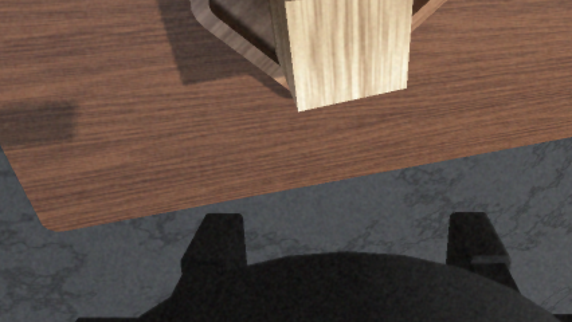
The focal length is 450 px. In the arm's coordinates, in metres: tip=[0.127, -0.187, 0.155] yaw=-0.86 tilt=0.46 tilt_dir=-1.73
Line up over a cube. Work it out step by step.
Cube: at (339, 22)
Going straight down, the gripper lands at: (266, 33)
Gap right in the picture: about 0.019 m
Gap up in the picture: about 0.024 m
Picture right, in the arm's axes = (cos(yaw), sin(yaw)) = (cos(-0.86), sin(-0.86)) = (0.652, -0.758)
Picture up, in the arm's axes = (-sin(yaw), cos(yaw)) = (0.758, 0.652)
Move = gap right * picture right + gap up * picture up = 0.019 * (0.652, -0.758) + 0.024 * (0.758, 0.652) = (0.031, 0.001) m
New position = tip + move = (0.127, -0.187) + (0.031, 0.001) = (0.158, -0.186) m
Length of the move = sqrt(0.031^2 + 0.001^2) = 0.031 m
Lined up before moving (within 0.02 m)? 0.031 >= 0.02, so no
